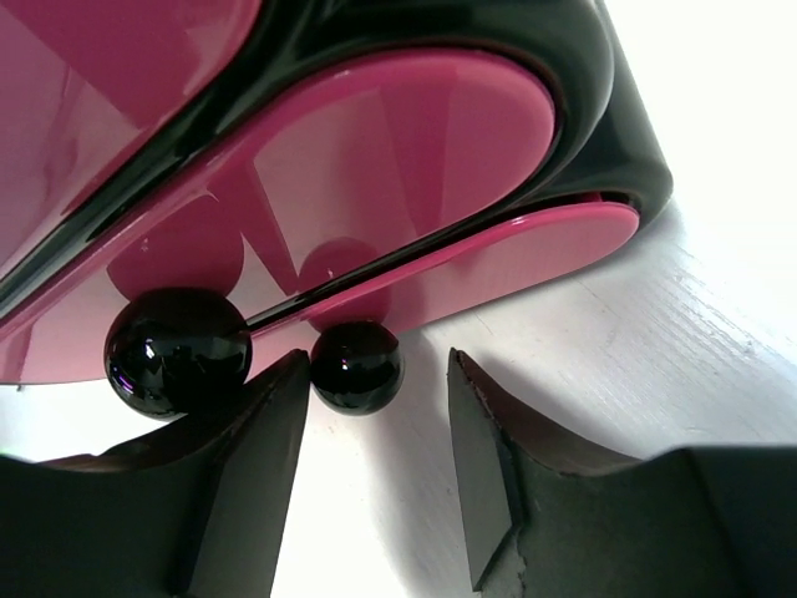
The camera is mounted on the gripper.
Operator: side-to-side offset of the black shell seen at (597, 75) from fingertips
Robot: 0.034 meters right
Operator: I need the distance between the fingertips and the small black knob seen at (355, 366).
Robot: approx. 0.016 meters
